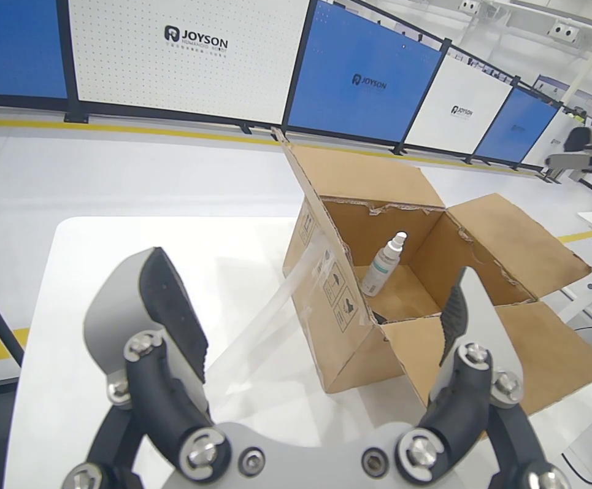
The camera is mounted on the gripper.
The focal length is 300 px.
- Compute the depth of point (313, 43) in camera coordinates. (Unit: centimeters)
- 226.4 centimeters.
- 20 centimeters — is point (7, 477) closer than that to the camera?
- Nope.
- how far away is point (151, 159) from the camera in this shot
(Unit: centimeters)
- 191.0 centimeters.
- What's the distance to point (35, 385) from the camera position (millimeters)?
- 312 millimeters.
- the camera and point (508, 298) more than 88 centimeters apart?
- Nope.
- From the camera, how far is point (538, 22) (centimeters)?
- 430.9 centimeters.
